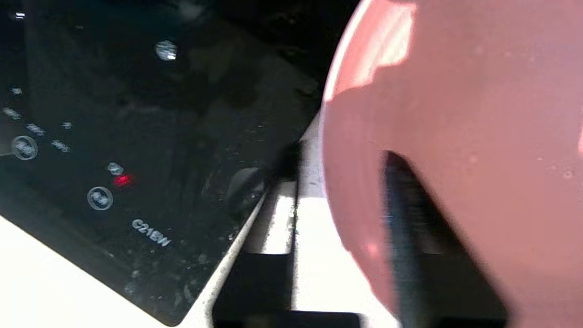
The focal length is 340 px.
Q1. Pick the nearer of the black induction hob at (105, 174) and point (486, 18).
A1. point (486, 18)

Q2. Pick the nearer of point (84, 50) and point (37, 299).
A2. point (84, 50)

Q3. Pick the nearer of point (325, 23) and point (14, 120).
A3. point (325, 23)

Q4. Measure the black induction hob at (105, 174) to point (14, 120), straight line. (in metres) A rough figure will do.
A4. roughly 0.05 metres

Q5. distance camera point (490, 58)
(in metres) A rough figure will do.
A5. roughly 0.14 metres

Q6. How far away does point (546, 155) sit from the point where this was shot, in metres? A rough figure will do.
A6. roughly 0.15 metres

